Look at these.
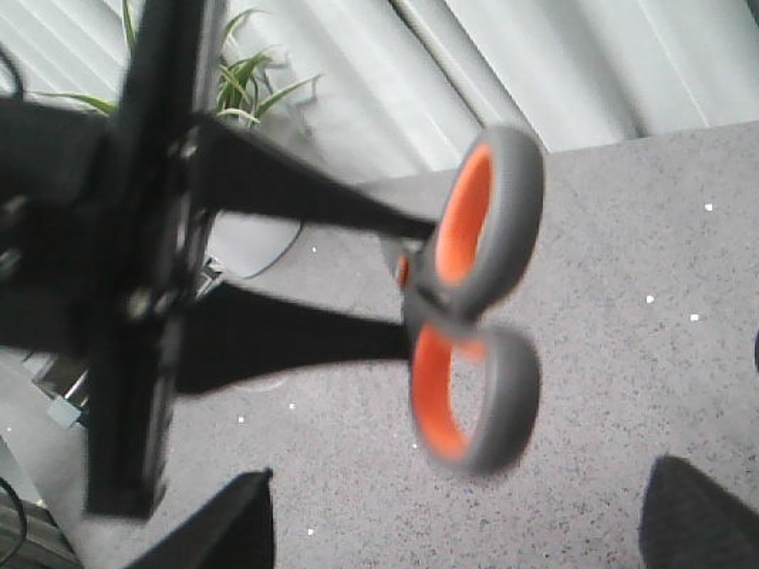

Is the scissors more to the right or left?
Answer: right
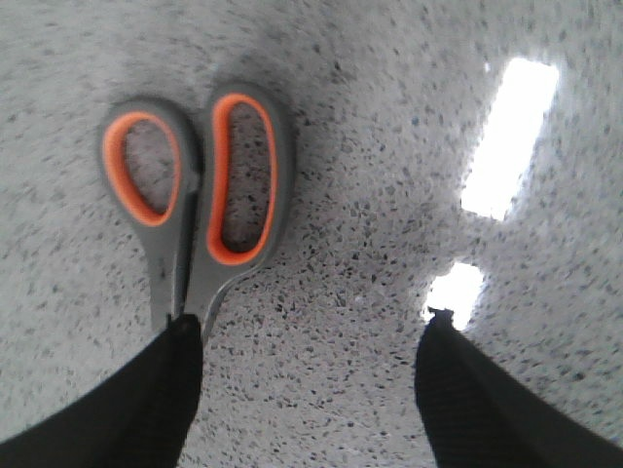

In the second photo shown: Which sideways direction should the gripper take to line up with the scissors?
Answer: left
